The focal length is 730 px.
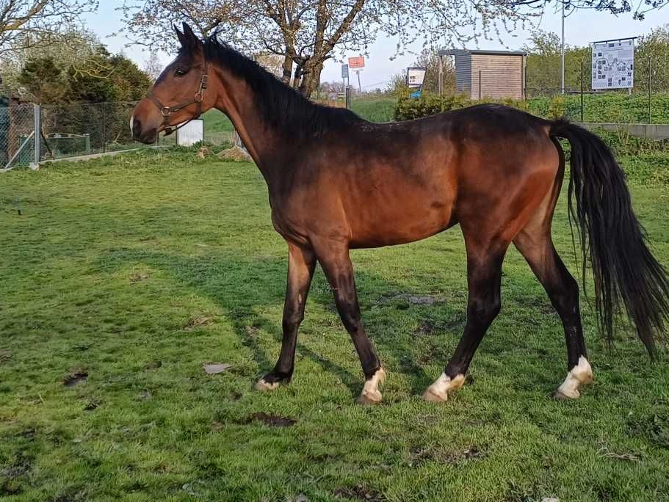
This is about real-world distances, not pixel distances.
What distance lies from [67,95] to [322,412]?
73.2ft

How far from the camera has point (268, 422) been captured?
4001 mm

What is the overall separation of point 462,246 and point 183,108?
5.41 m

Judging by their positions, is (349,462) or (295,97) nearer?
(349,462)

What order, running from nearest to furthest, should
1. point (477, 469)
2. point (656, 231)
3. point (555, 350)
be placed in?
point (477, 469), point (555, 350), point (656, 231)

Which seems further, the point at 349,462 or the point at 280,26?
the point at 280,26

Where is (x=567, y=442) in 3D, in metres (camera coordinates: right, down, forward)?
(1.09, 0.88, 3.57)

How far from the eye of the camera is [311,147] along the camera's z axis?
438cm

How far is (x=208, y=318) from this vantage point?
6.03 m

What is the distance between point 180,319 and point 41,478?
2.68m

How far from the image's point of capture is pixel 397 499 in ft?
10.2

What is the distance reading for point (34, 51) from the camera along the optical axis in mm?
17041

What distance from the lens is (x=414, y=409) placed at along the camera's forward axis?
4099 mm

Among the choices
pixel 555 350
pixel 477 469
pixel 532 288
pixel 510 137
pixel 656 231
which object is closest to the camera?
pixel 477 469

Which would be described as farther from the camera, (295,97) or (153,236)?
(153,236)

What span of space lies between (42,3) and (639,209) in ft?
39.8

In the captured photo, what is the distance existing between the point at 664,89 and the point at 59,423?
24.3 m

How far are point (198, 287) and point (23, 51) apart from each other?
11.2m

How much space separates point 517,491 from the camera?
3.13 m

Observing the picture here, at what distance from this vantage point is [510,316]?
19.5 ft

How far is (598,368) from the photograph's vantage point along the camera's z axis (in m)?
4.65

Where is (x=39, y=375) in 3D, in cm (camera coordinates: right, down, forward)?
(-187, 76, 478)

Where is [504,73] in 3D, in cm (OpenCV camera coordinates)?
(753, -798, 3171)
